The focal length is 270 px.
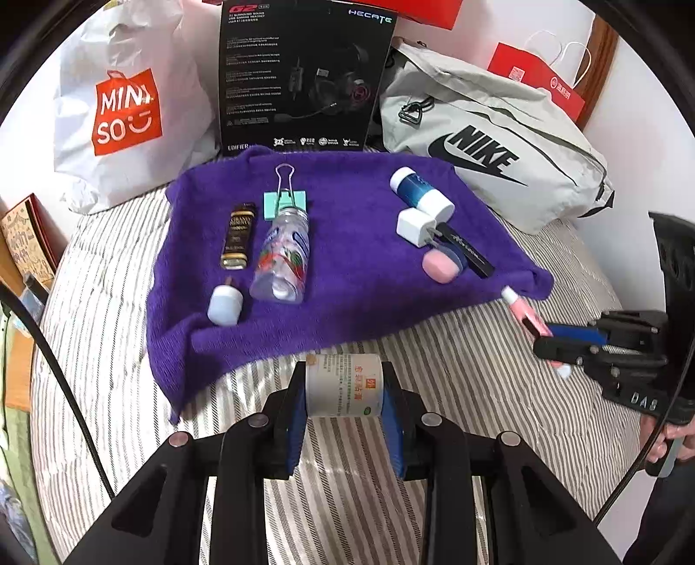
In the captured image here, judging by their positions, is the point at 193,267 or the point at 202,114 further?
the point at 202,114

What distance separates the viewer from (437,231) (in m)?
0.26

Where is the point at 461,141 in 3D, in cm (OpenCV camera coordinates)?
(15.8, -21.4, 28.7)

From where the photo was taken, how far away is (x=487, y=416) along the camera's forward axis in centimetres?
17.7

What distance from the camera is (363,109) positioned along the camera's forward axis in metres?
0.30

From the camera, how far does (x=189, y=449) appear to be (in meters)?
0.06

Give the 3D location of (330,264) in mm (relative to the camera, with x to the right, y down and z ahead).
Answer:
(-11, -31, 227)

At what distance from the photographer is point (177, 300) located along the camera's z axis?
158 mm

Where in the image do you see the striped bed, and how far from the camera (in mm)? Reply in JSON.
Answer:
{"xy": [478, 391], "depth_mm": 188}

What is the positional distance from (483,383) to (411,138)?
330 mm

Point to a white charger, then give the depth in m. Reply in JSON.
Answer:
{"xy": [415, 226], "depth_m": 0.236}

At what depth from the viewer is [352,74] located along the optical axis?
249mm

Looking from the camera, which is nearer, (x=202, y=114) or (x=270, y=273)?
(x=270, y=273)

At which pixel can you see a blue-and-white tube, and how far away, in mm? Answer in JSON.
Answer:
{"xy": [421, 191], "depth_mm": 263}

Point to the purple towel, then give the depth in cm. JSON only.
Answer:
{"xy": [348, 270], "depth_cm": 22.7}

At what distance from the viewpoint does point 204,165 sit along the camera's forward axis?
0.23 m

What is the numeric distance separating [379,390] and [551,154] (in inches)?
14.99

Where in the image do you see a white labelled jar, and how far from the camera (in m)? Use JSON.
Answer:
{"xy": [343, 385], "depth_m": 0.100}

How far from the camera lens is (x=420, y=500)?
138mm

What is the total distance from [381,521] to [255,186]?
12.65 inches

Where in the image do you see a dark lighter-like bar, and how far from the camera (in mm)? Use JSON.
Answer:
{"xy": [237, 237], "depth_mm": 216}

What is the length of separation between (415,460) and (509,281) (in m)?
0.21

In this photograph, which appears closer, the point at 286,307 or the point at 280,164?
the point at 286,307
